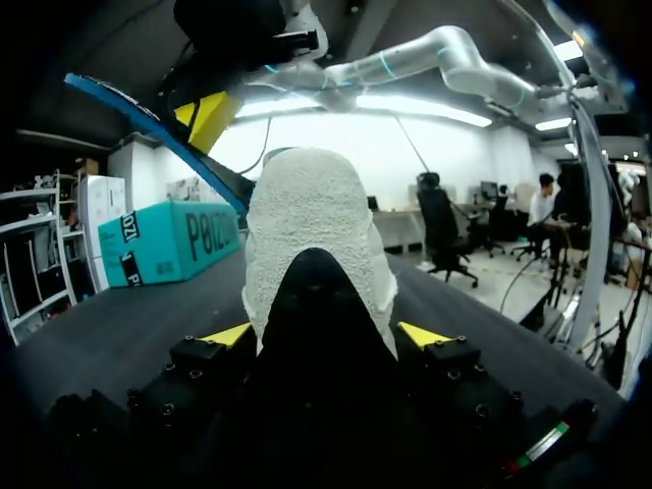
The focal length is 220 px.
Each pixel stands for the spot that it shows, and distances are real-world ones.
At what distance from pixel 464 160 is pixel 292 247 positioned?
4.491 metres

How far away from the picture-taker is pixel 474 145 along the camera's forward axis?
3239 millimetres

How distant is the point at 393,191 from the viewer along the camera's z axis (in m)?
3.222

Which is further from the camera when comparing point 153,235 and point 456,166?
point 456,166

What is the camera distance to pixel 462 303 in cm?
17.0

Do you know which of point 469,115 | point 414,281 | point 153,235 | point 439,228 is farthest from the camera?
point 469,115

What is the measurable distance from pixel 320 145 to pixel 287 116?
28.88 inches

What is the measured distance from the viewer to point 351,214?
9.3 cm

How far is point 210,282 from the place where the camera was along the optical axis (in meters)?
0.329

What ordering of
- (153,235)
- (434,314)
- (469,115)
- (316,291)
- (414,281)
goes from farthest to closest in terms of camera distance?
(469,115) > (153,235) > (414,281) > (434,314) > (316,291)

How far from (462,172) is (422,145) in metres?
0.977

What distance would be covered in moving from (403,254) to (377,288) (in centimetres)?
350.8

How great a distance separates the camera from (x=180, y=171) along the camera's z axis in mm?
2878

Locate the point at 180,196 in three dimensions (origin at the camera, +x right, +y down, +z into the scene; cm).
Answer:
(-244.4, -90.3, 293.2)

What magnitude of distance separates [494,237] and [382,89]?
3142 mm

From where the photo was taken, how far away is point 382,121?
9.972 ft

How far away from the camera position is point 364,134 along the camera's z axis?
305.0cm

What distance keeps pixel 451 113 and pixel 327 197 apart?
427.0 cm

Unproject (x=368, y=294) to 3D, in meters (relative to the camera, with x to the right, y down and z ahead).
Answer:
(0.017, 0.019, 0.087)

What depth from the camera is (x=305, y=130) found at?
9.710 ft

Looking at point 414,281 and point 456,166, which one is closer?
point 414,281

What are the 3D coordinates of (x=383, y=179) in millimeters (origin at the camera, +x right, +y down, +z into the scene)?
(894, -1103, 3181)
